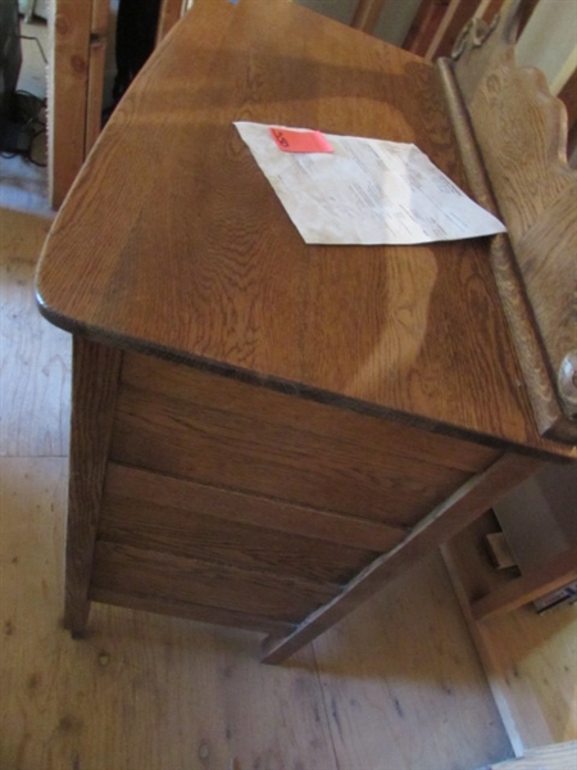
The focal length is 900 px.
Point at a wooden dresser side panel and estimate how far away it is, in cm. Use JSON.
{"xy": [257, 498], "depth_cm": 98.0}
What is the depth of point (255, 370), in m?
0.775
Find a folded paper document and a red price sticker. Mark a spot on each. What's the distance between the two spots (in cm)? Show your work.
Folded paper document: pixel (366, 191), depth ≈ 98.1 cm
Red price sticker: pixel (300, 140), depth ≈ 102.1 cm
Gap in the image plane ≈ 9.7 cm
Depth gap = 102.1 - 98.1 = 4.0 cm
Distance = √(gap in the image plane² + depth gap²) = √(9.7² + 4.0²) = 10.5 cm
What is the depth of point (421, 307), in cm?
88.7
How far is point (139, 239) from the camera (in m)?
0.816
